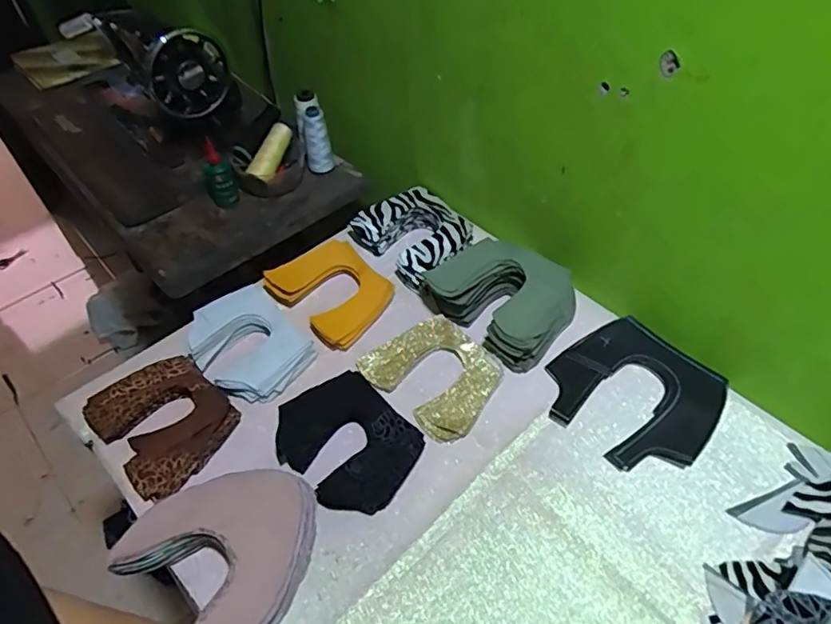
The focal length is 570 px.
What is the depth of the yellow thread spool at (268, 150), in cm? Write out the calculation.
Edges: (288, 126), (256, 178)
Physical span ≈ 10.2 cm
Span in the image = √((288 − 256)² + (178 − 126)²) = 61 px
Distance from the camera = focal length × physical span ÷ span in the image = 570 × 10.2 ÷ 61 = 95.3 cm
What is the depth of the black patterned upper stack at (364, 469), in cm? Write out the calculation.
Edges: (282, 404), (387, 505)
Physical span ≈ 16.6 cm
Span in the image = √((387 − 282)² + (505 − 404)²) = 146 px
Distance from the camera = focal length × physical span ÷ span in the image = 570 × 16.6 ÷ 146 = 64.8 cm
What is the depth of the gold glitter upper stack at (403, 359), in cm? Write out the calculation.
Edges: (370, 350), (464, 436)
Physical span ≈ 15.9 cm
Span in the image = √((464 − 370)² + (436 − 350)²) = 127 px
Distance from the camera = focal length × physical span ÷ span in the image = 570 × 15.9 ÷ 127 = 71.4 cm
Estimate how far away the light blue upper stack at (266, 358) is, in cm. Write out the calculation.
Edges: (201, 307), (283, 390)
Physical span ≈ 15.0 cm
Span in the image = √((283 − 201)² + (390 − 307)²) = 117 px
Distance from the camera = focal length × physical span ÷ span in the image = 570 × 15.0 ÷ 117 = 73.1 cm
